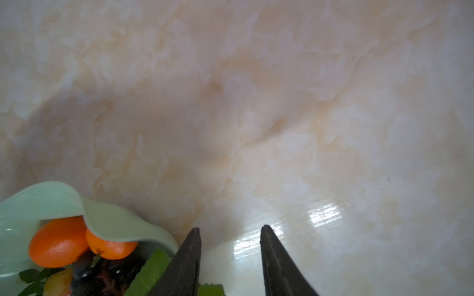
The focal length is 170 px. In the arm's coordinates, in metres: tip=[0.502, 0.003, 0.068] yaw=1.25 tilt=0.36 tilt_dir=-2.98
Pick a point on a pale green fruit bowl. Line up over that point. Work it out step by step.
Pale green fruit bowl: at (48, 200)
Where the gripper would land: (239, 192)
Error right in the picture ≈ -0.120 m
Error up in the picture ≈ 0.011 m, ignoring height (the point only appears below the landing spot because of the viewpoint)
Picture right, in the arm's axes = (cos(yaw), sin(yaw)) = (cos(1.25), sin(1.25)) = (0.315, 0.949)
Picture up, in the arm's axes = (-sin(yaw), cos(yaw)) = (-0.949, 0.315)
Move = error right * picture right + error up * picture up = -0.120 * (0.315, 0.949) + 0.011 * (-0.949, 0.315) = (-0.048, -0.110) m
Goal = tip + move = (0.502, 0.003) + (-0.048, -0.110) = (0.454, -0.107) m
Length of the move = sqrt((-0.048)^2 + (-0.110)^2) = 0.120 m
Lined up before moving (within 0.02 m)? 0.120 >= 0.02, so no
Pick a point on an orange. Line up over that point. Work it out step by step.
Orange: at (111, 250)
Where the gripper would land: (239, 192)
Error right in the picture ≈ -0.099 m
Error up in the picture ≈ -0.038 m
Picture right, in the arm's axes = (cos(yaw), sin(yaw)) = (cos(1.25), sin(1.25)) = (0.315, 0.949)
Picture up, in the arm's axes = (-sin(yaw), cos(yaw)) = (-0.949, 0.315)
Move = error right * picture right + error up * picture up = -0.099 * (0.315, 0.949) + (-0.038) * (-0.949, 0.315) = (0.005, -0.106) m
Goal = tip + move = (0.502, 0.003) + (0.005, -0.106) = (0.507, -0.103) m
Length of the move = sqrt(0.005^2 + (-0.106)^2) = 0.106 m
Lined up before moving (within 0.02 m)? 0.106 >= 0.02, so no
